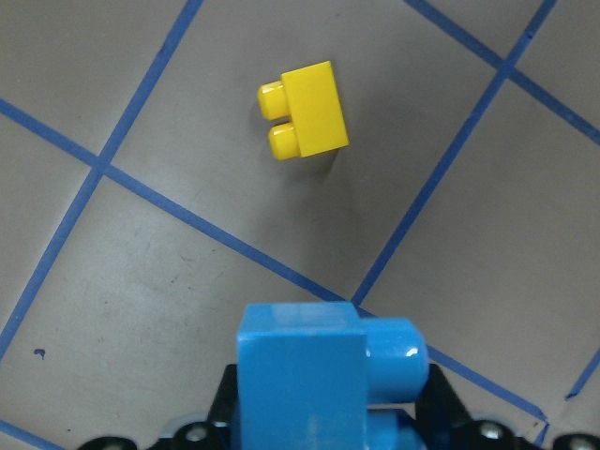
Between the point at column 338, row 354 and the point at column 548, row 157, what's the distance in cm?

33

Need the closer of the point at column 213, row 26 and the point at column 338, row 354 to the camera.

point at column 338, row 354

Is the point at column 262, row 397 nearer the camera than the point at column 532, row 132 is? Answer yes or no.

Yes.

camera to the point at column 207, row 51 longer than camera to the point at column 262, row 375? Answer yes or no.

Yes.

